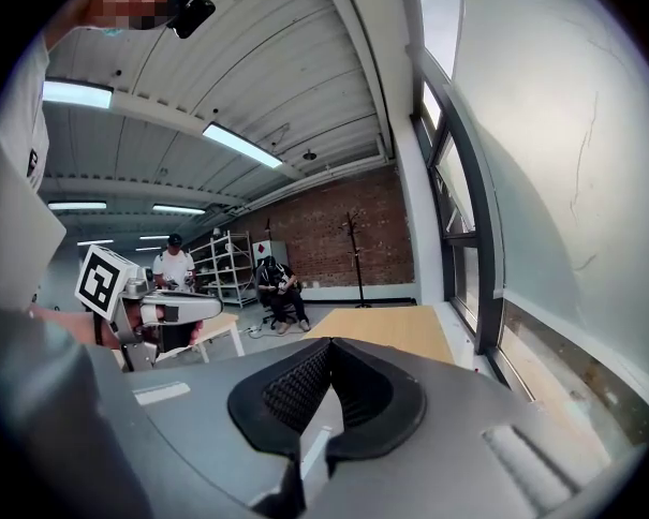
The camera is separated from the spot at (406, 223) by 2.62 meters.
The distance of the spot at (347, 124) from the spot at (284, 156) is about 1.21 meters.
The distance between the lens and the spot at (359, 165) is 2.53 meters.
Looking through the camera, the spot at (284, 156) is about 2.58 meters away.
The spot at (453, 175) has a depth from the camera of 1.14 meters.
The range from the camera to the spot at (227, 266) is 4.48 meters.
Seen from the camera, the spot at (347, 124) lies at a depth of 1.96 meters.
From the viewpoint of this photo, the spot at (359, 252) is 3.05 meters away.
